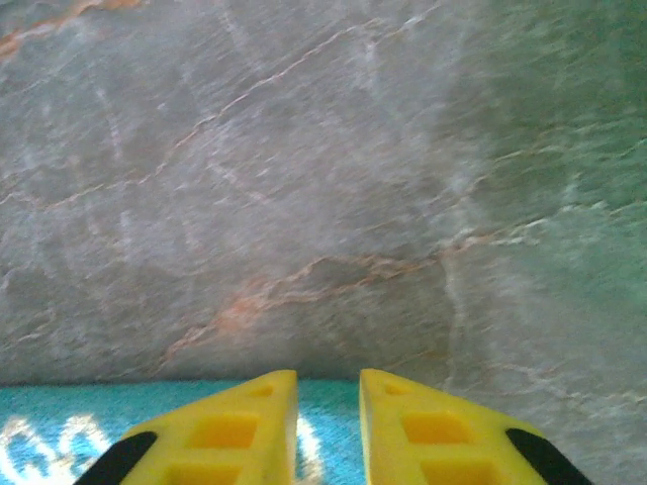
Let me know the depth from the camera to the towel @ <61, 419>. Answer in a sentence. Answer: Along the camera's viewing axis, the towel @ <61, 419> is 12.1 centimetres out.
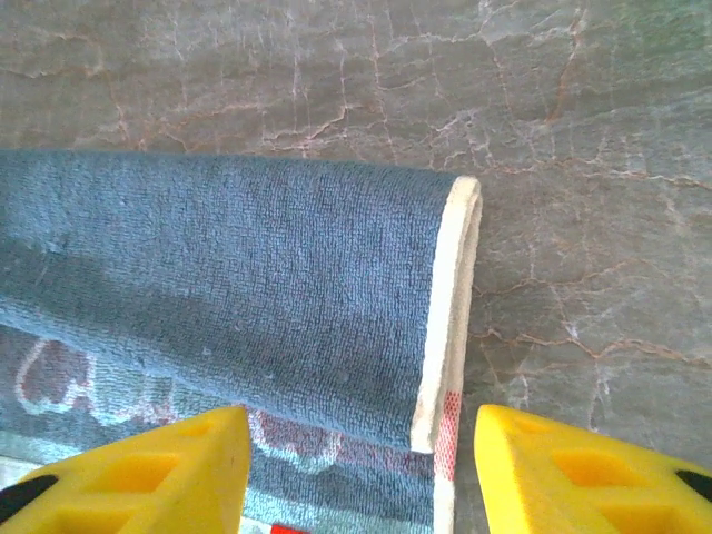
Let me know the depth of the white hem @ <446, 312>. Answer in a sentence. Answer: Along the camera's viewing axis, the white hem @ <446, 312> is 13.2 centimetres out.
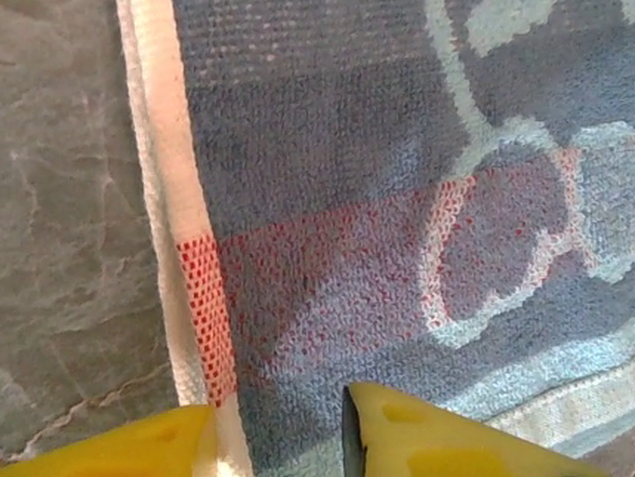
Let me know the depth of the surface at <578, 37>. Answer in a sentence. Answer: Along the camera's viewing axis, the surface at <578, 37> is 13.1 centimetres out.
